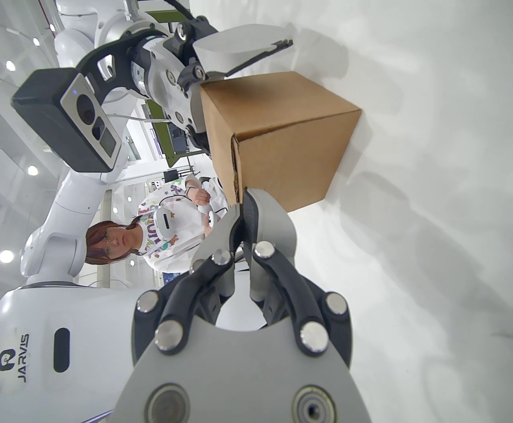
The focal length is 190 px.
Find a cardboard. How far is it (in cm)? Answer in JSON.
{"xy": [280, 132], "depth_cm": 9.9}
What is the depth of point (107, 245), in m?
0.760
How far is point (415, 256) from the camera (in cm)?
10.3
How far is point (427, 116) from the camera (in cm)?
8.0
